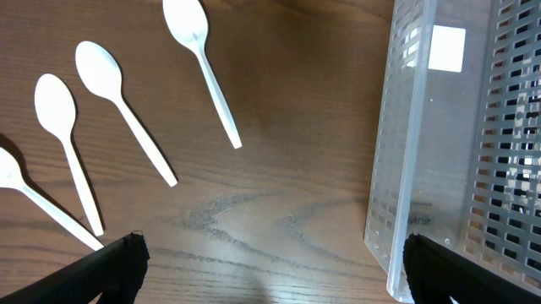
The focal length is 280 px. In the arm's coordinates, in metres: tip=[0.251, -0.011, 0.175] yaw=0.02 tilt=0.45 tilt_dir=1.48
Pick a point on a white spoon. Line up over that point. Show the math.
White spoon: at (55, 105)
Going straight down, the gripper lands at: (261, 183)
Error right in the picture ≈ -0.207 m
Error up in the picture ≈ 0.076 m
Picture right, in the arm's axes = (cos(yaw), sin(yaw)) = (cos(0.02), sin(0.02)) = (1.000, 0.020)
Picture up, in the arm's axes = (-sin(yaw), cos(yaw)) = (-0.020, 1.000)
Move = error right × picture right + error up × picture up = -0.207 × (1.000, 0.020) + 0.076 × (-0.020, 1.000) = (-0.209, 0.072) m
Target = tip + move = (0.251, -0.011) + (-0.209, 0.072) = (0.042, 0.061) m
Distance to move = √((-0.209)² + 0.072²) = 0.221 m
Lined up before moving (within 0.02 m)? 0.221 ≥ 0.02, so no
